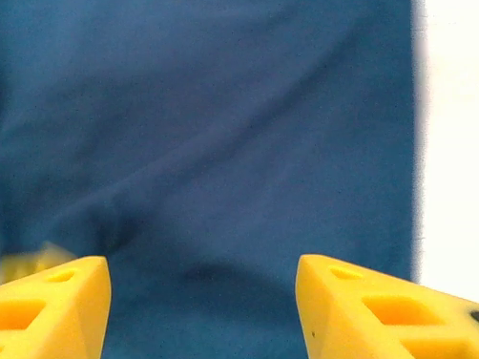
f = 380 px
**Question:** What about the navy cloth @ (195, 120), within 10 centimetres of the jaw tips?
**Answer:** No.

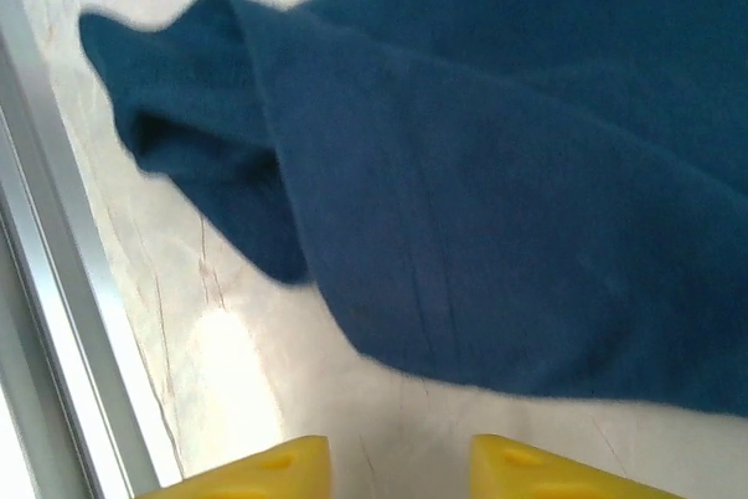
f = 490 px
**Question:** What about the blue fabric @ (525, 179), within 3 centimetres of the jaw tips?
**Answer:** No.

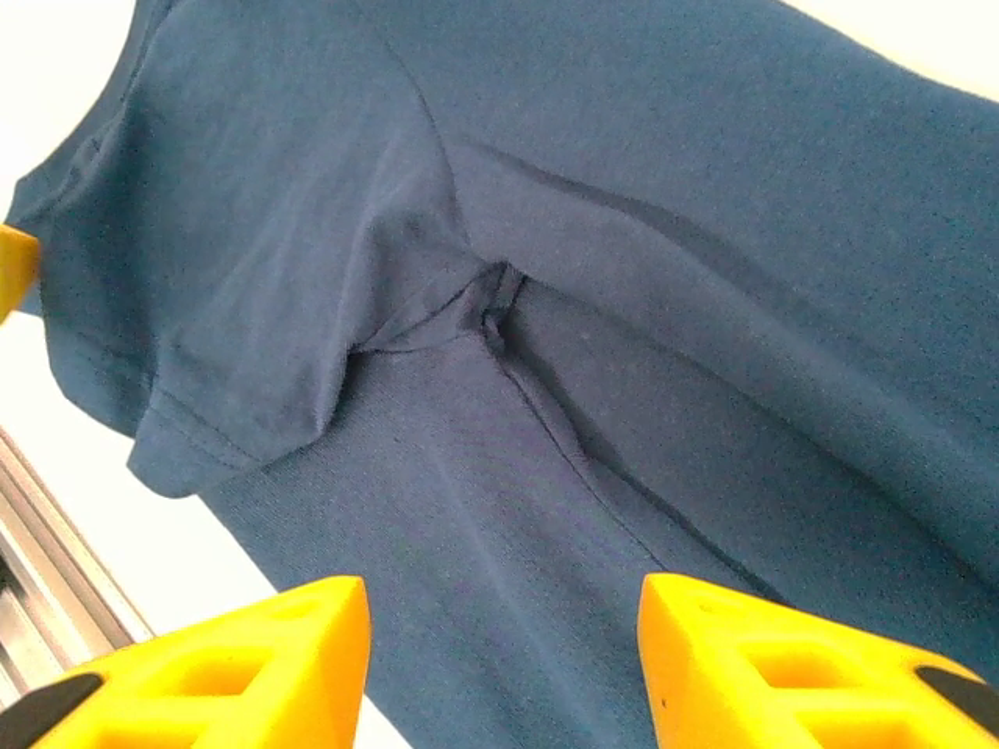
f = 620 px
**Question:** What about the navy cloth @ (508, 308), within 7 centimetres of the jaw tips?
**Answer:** No.

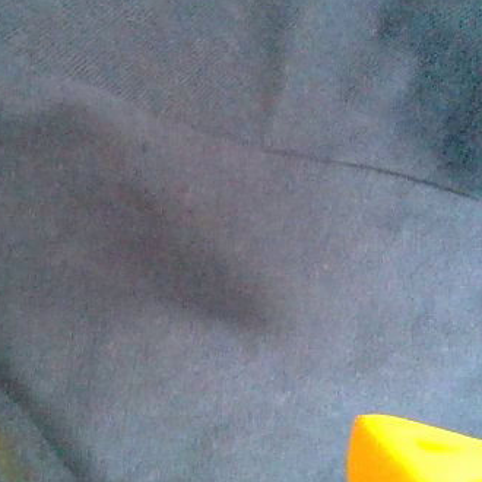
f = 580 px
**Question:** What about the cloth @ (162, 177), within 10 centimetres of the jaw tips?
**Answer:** Yes.

